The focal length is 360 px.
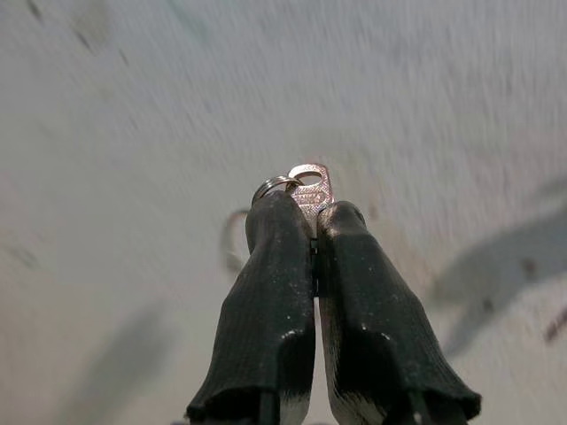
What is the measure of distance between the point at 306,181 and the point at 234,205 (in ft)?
0.186

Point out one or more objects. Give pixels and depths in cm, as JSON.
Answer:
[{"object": "silver key", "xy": [309, 188], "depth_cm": 13.4}]

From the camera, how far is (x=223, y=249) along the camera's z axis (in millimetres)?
198

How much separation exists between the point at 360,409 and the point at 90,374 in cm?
30.1

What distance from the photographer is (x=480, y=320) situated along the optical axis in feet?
0.527

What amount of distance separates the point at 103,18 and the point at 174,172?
8.2 centimetres

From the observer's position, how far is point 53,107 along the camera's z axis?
20.7 cm

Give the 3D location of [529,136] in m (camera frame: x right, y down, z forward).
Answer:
(0.090, -0.026, 0.129)

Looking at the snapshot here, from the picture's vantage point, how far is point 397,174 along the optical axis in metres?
0.151

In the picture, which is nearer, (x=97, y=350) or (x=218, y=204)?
(x=218, y=204)

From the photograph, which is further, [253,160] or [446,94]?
[253,160]

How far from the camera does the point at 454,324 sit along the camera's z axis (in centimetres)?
16.5

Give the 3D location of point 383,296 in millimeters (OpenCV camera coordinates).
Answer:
(18, 15, 63)

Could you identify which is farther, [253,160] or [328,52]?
[253,160]

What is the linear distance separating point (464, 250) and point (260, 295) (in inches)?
4.77

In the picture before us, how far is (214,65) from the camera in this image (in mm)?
163

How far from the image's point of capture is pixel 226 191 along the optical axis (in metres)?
0.185

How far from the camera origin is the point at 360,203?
161 millimetres
